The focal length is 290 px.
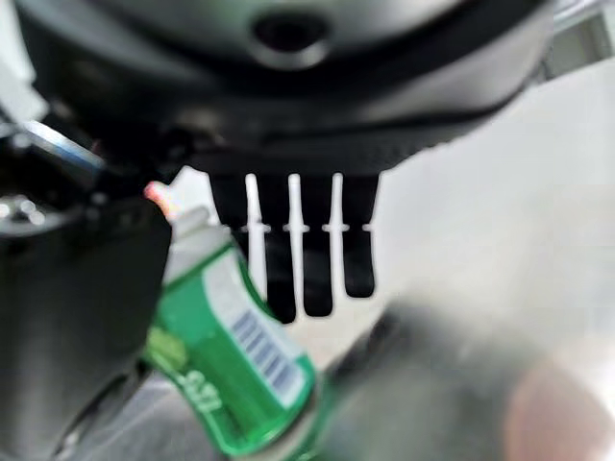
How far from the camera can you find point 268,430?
10.2 cm

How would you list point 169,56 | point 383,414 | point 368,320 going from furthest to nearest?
point 368,320 → point 383,414 → point 169,56

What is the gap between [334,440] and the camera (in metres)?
0.129

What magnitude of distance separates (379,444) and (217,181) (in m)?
0.127

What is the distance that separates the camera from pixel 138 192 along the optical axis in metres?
0.062

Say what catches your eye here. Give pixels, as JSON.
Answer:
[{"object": "can", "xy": [225, 356]}]

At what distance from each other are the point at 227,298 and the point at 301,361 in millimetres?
37

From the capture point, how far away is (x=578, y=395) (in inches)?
3.63

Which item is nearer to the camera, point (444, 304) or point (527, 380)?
point (527, 380)

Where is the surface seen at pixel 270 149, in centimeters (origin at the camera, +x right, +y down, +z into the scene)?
(-0.8, -2.1, 6.7)

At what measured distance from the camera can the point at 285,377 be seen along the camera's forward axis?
0.331 feet

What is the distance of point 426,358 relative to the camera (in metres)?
0.144

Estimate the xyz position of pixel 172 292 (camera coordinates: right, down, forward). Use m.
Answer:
(-0.039, 0.015, 0.085)

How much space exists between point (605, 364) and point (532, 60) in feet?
0.336

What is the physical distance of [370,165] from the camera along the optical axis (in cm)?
8.1

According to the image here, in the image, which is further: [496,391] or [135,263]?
[496,391]

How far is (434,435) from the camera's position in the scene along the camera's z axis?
114mm
